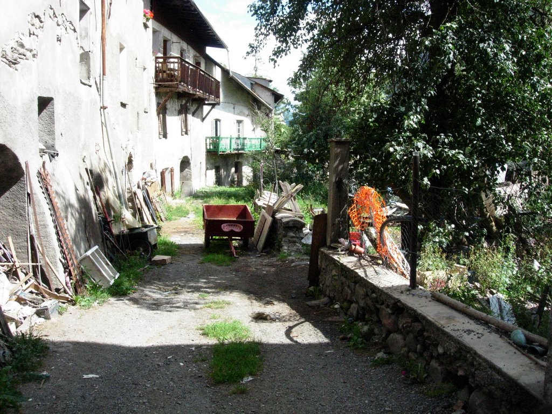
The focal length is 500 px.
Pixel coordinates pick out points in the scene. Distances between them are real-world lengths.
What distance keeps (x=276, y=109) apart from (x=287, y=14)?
1288 inches

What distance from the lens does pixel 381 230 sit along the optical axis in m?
6.18

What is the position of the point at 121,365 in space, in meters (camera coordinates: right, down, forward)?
(-1.57, 1.61, 5.06)

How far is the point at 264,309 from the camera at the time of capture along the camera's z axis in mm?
7363

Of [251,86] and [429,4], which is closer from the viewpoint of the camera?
[429,4]

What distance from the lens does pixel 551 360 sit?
286 cm

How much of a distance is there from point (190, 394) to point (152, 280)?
503cm

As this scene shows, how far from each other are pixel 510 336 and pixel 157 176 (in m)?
16.8

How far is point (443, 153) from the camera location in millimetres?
7949

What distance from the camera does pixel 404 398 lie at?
4.12 m

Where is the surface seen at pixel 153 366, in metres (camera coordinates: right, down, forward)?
(-1.24, 1.62, 5.06)

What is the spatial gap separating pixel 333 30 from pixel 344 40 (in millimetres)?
298

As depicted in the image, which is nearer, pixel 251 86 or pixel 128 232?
pixel 128 232

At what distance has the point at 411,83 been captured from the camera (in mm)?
8852

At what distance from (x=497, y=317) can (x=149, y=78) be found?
51.9 ft

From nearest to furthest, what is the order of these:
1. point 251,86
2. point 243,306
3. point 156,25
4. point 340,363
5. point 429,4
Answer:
point 340,363 → point 243,306 → point 429,4 → point 156,25 → point 251,86

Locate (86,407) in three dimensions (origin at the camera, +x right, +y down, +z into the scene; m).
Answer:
(-1.55, 1.64, 4.09)

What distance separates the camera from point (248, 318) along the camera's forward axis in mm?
6836

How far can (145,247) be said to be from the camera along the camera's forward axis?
10.7m

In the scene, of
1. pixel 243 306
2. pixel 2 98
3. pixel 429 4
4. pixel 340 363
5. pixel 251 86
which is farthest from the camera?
pixel 251 86

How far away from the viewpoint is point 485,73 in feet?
25.9

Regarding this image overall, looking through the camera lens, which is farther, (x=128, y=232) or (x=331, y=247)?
(x=128, y=232)

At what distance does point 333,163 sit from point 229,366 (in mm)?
3723
